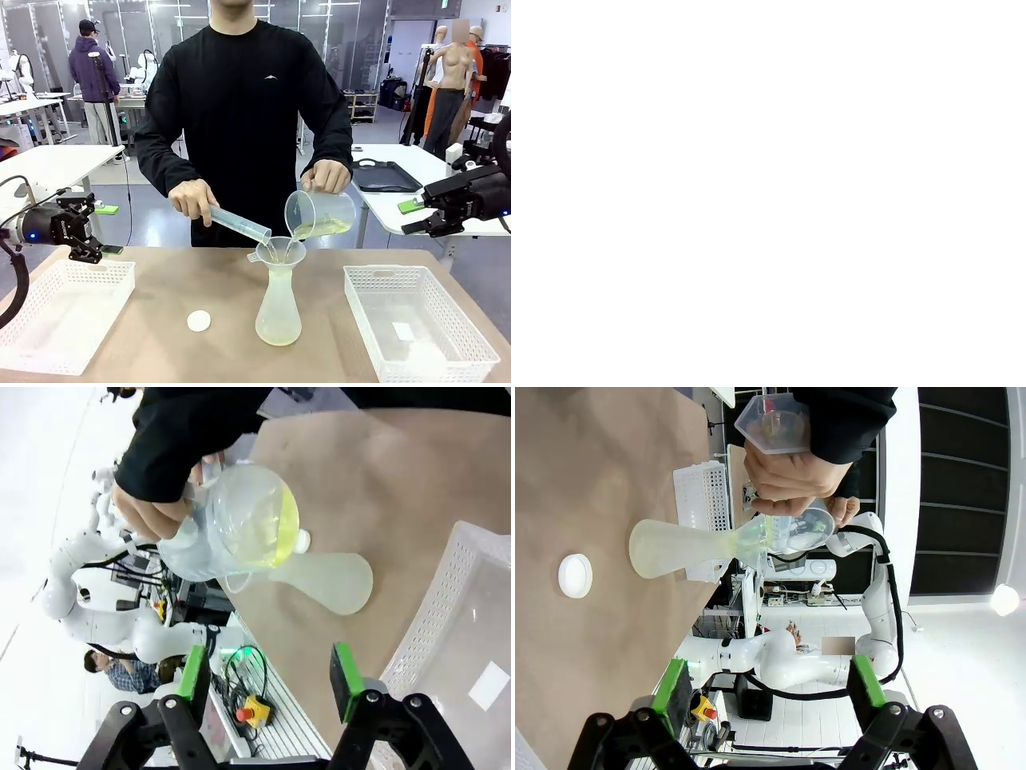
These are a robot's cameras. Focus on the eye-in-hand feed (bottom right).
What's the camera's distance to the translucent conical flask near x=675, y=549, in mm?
432 mm.
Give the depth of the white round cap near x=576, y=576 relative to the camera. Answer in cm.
29.2 cm.
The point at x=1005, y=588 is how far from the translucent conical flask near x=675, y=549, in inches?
122.9 in.
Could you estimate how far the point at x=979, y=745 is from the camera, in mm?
2228 mm.
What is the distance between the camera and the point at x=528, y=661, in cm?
21.1 cm.
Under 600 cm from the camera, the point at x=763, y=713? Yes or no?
Yes.
